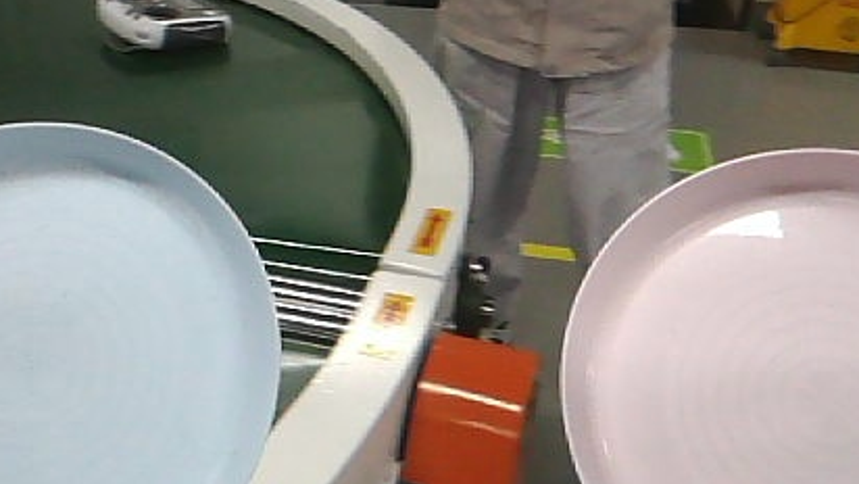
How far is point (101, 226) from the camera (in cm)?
41.1
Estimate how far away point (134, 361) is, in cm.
39.2
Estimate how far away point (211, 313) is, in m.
0.405
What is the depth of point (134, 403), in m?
0.388
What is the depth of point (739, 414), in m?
0.376
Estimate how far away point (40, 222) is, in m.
0.409
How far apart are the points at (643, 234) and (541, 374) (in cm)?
39.8
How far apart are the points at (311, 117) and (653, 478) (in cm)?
91.6
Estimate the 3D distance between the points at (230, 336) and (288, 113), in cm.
88.3
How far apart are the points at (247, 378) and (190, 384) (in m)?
0.022
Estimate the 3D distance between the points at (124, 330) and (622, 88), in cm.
126.8
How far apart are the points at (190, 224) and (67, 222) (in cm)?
4.9
